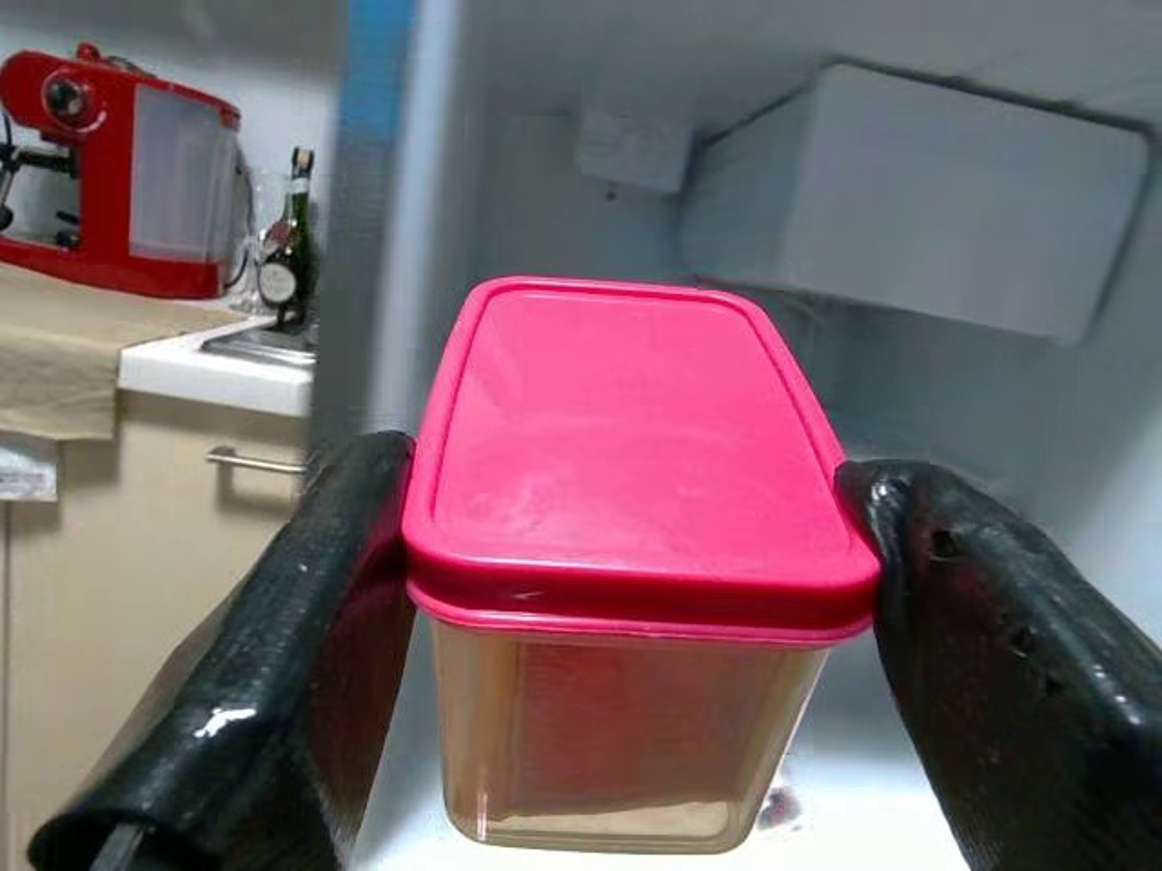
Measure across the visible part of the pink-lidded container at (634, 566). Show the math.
Actual size ≈ 5.0 cm
Endpoints: (409, 556), (875, 578)
Apparent size = √((875 - 409)² + (578 - 556)²) = 467 px
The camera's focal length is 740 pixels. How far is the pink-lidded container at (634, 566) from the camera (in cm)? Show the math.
Depth = focal length × actual size / apparent size = 740 × 5.0 / 467 = 7.9 cm
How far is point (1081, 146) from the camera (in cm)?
35.3
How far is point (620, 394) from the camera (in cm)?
11.0
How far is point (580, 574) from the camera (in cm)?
7.6
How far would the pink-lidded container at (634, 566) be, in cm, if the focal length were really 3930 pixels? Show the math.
Depth = focal length × actual size / apparent size = 3930 × 5.0 / 467 = 42.1 cm
